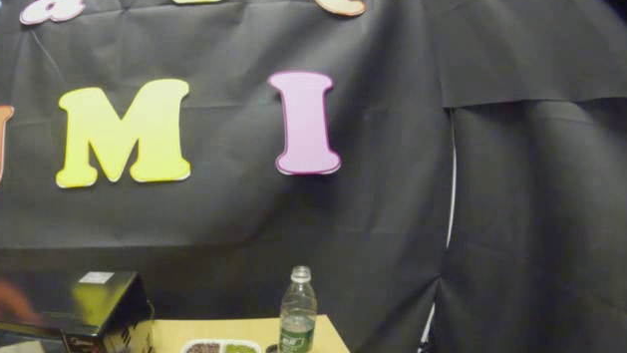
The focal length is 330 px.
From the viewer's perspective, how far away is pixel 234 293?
2.221 ft

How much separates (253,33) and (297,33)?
0.361ft

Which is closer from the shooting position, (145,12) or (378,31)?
(145,12)

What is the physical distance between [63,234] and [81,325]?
0.45m

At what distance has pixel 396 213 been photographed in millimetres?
785

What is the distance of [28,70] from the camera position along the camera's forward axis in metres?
0.56

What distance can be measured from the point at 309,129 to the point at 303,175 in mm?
120

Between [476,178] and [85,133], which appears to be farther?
[476,178]

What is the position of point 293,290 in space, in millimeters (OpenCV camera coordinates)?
(-25, 195, 459)

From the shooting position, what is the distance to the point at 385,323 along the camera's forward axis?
2.568 ft

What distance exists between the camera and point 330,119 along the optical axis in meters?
0.75

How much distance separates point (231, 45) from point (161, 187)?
433 mm

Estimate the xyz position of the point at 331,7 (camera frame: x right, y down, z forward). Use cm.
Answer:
(8.7, -54.4, 79.5)

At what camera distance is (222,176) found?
685mm

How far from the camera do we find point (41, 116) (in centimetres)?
57.3

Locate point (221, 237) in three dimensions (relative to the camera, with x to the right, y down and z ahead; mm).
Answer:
(-201, 153, 675)

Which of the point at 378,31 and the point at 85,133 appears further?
the point at 378,31

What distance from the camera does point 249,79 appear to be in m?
0.72

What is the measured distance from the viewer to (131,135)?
0.64m

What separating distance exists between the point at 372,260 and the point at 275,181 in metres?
0.32

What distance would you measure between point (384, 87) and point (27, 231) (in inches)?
38.89
